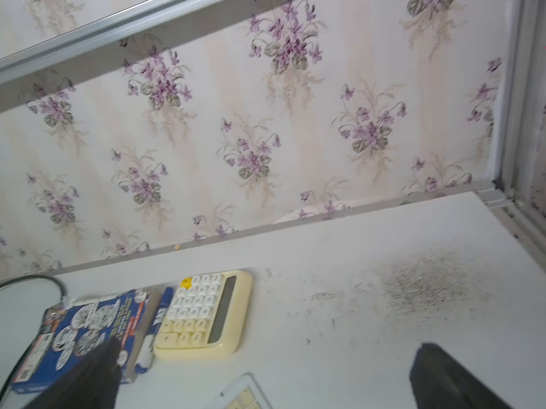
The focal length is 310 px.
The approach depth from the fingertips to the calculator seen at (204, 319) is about 0.245 metres.
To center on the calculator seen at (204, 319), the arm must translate left.
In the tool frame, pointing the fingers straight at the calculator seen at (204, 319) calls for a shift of 0.082 metres to the left and 0.265 metres down.
